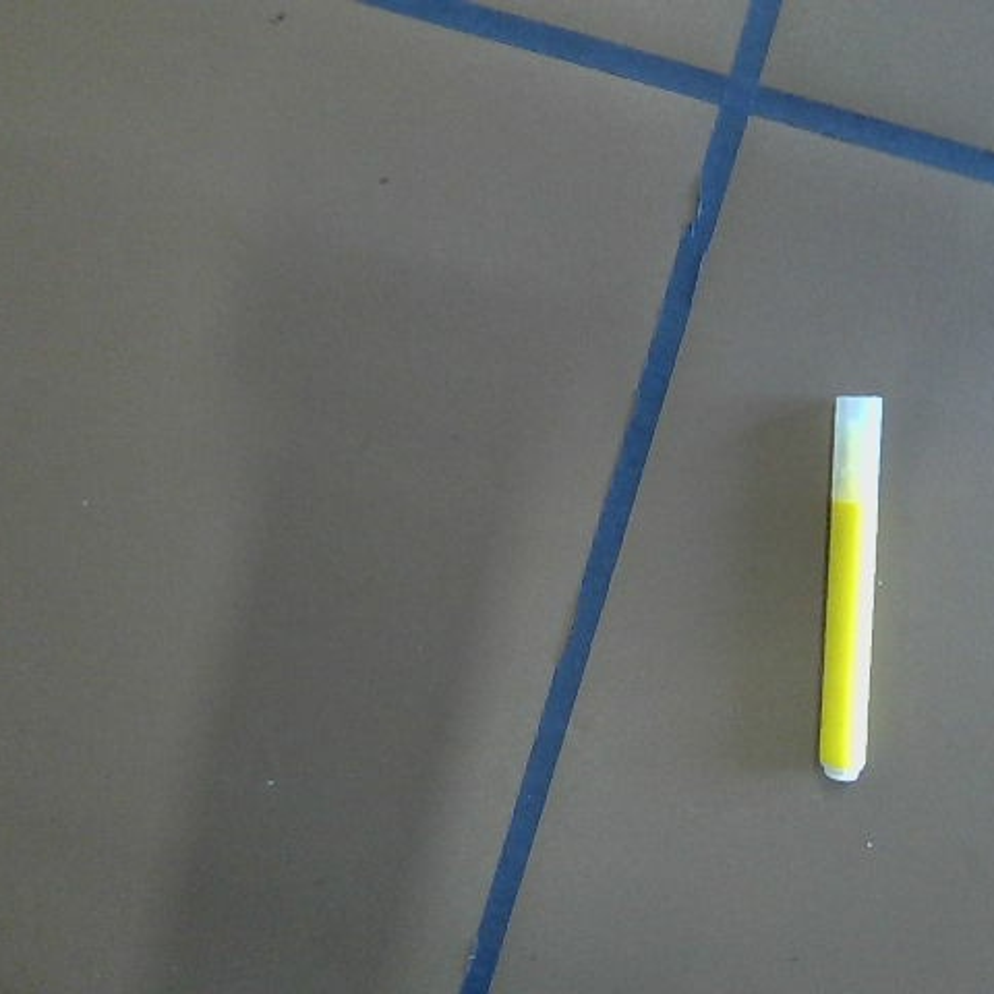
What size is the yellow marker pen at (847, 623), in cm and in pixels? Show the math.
Physical size ≈ 13.5 cm
Edge pixels: (841, 781), (858, 397)
Apparent size = sqrt((858 - 841)^2 + (781 - 397)^2) = 384 px
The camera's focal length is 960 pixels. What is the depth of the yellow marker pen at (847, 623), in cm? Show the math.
Distance = focal length * physical size / apparent size = 960 * 13.5 / 384 = 33.8 cm
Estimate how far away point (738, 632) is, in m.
0.340
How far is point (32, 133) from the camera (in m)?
0.334
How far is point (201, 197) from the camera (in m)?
0.334
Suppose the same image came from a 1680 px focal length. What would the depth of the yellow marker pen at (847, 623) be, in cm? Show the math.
Distance = focal length * physical size / apparent size = 1680 * 13.5 / 384 = 59.1 cm
